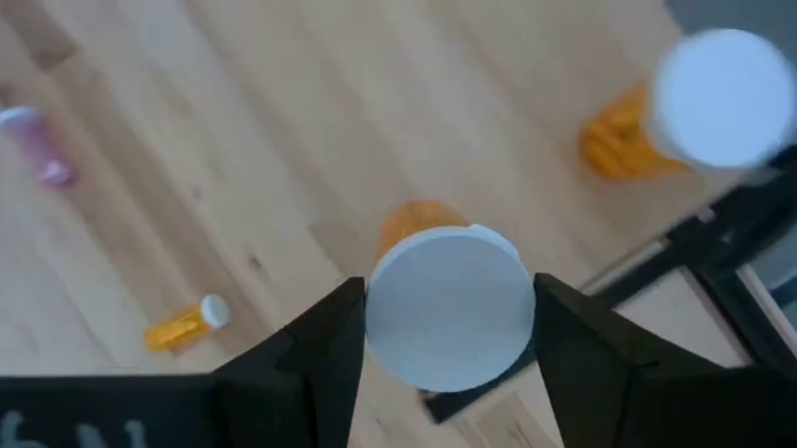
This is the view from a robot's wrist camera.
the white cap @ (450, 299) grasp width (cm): 4.0
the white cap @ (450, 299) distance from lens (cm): 9.6
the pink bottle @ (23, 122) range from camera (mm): 319
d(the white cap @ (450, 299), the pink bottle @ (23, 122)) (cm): 39.7
